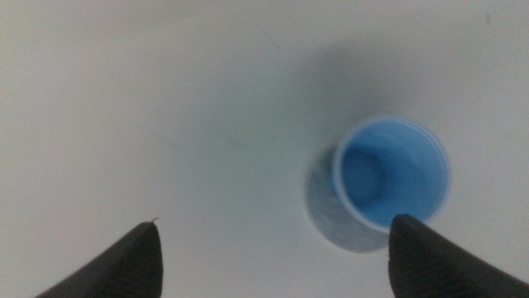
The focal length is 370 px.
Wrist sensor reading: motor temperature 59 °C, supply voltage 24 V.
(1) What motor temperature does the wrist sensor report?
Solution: 59 °C
(2) How far does the hand have to reach forward to get level with the cup at (390, 182)?
Solution: 14.9 centimeters
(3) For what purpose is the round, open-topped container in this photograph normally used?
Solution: It is normally used for holding a drink.
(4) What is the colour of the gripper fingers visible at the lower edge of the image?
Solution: Black
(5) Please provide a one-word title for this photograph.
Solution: Cup
